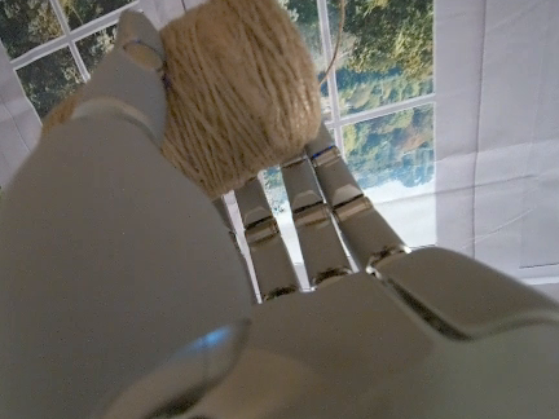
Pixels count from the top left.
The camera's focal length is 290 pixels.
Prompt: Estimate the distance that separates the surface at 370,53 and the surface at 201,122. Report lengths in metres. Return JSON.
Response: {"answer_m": 0.345}

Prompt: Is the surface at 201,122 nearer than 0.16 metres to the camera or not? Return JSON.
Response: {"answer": true}

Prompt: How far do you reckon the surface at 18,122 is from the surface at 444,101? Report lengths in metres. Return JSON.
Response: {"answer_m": 0.634}

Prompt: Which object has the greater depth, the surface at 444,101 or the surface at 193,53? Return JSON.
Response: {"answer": "surface at 444,101"}

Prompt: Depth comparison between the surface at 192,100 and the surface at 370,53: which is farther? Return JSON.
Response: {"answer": "surface at 370,53"}

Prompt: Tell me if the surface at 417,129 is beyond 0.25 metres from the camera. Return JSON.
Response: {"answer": true}

